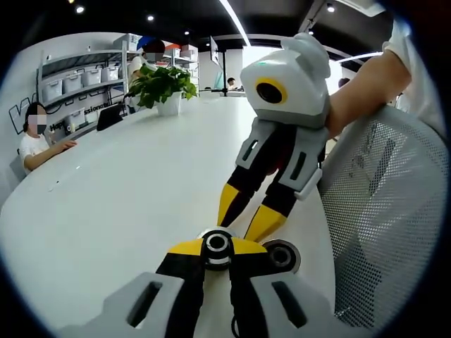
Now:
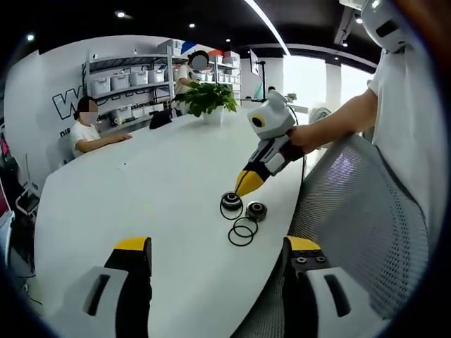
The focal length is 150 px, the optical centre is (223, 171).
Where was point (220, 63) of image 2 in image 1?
[177, 56]
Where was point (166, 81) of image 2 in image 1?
[120, 78]
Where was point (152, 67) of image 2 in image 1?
[106, 66]
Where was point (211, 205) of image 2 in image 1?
hidden
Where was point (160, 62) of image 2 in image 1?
[115, 59]
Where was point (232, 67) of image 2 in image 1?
[190, 60]
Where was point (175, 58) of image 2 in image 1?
[130, 54]
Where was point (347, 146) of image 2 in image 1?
[380, 123]
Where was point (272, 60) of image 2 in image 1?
[231, 52]
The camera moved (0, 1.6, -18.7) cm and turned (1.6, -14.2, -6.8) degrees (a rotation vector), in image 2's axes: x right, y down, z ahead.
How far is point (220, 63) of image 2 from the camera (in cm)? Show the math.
Same point in image 1: (177, 56)
Lens distortion: too large to triangulate
Estimated depth ≈ 324.2 cm
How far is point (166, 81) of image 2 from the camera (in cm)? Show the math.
Same point in image 1: (120, 78)
Lens distortion: too large to triangulate
Estimated depth ≈ 226.8 cm
